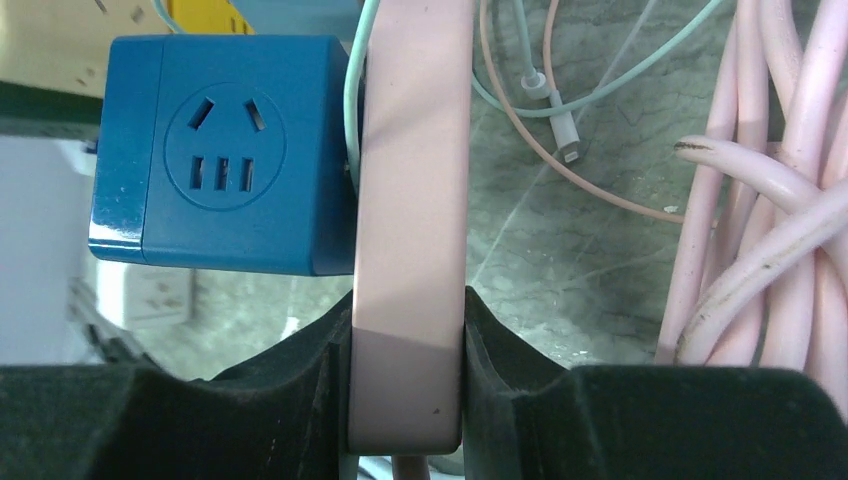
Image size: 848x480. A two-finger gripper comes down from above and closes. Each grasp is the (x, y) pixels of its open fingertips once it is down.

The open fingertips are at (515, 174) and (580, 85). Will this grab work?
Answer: Yes

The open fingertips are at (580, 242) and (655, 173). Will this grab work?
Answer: No

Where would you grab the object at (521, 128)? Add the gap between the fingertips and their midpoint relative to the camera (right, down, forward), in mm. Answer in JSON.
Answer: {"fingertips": [[514, 165], [579, 90]], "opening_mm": 39, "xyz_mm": [47, -45, 179]}

